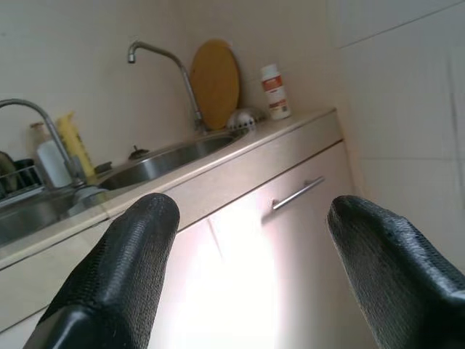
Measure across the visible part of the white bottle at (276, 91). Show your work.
Physical span ≈ 4.7 cm
Opposite edges: (266, 94), (284, 89)
Span in pixels = √((284 − 266)² + (94 − 89)²) = 19 px
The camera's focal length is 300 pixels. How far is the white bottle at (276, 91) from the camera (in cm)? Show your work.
Distance = focal length × physical span / span in pixels = 300 × 4.7 / 19 = 74.2 cm
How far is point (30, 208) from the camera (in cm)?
78.4
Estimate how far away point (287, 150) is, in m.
0.625
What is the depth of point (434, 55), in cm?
50.7
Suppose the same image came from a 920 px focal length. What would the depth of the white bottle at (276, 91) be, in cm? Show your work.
Distance = focal length × physical span / span in pixels = 920 × 4.7 / 19 = 227.6 cm
